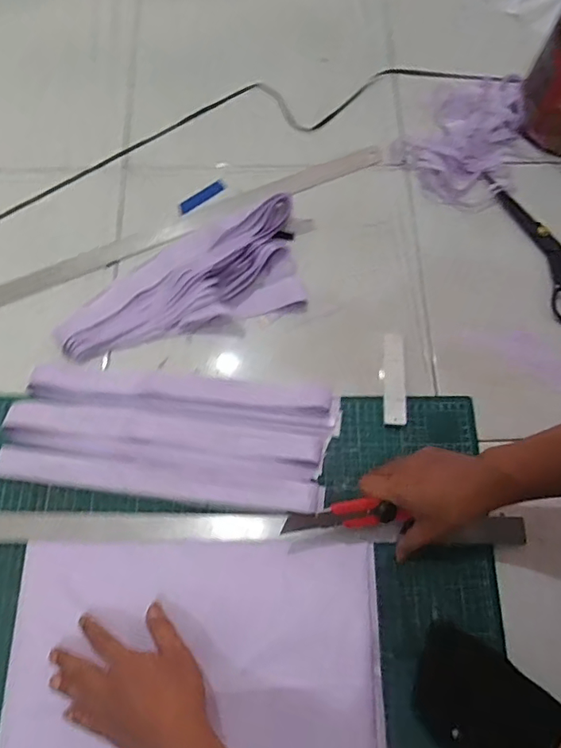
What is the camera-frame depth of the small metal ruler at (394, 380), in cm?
64.4
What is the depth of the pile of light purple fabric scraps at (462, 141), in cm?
75.4
